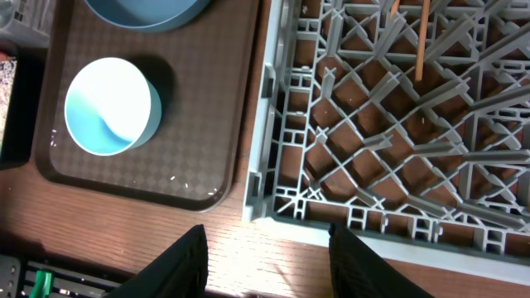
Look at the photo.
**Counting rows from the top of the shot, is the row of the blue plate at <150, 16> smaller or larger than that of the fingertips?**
The row number is smaller for the blue plate at <150, 16>.

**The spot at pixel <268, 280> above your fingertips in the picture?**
No.

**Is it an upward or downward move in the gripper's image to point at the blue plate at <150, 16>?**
Shift up.

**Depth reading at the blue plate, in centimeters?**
I'd estimate 36.7 cm.

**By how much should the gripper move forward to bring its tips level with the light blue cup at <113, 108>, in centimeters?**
Around 28.2 cm to go.

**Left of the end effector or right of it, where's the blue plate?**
Going by the photo, left.

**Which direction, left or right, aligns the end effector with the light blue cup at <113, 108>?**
Confirmed: left.

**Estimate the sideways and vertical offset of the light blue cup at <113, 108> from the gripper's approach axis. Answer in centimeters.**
Shift 20.7 cm to the left and 3.1 cm down.

